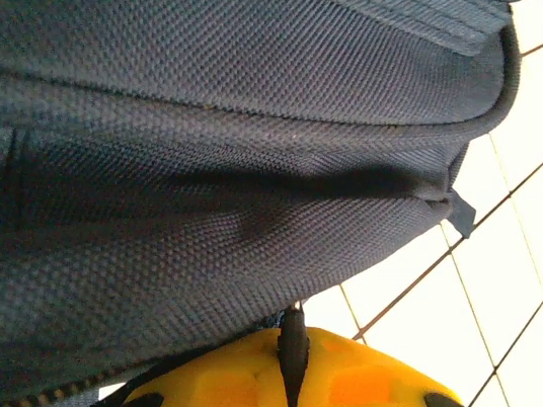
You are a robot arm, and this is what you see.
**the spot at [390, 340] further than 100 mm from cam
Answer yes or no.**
yes

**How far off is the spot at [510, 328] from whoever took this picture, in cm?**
30.7

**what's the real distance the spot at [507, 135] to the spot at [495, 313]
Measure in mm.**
151

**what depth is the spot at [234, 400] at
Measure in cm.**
6.6

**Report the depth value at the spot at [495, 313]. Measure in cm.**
30.0

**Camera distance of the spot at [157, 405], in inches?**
2.4

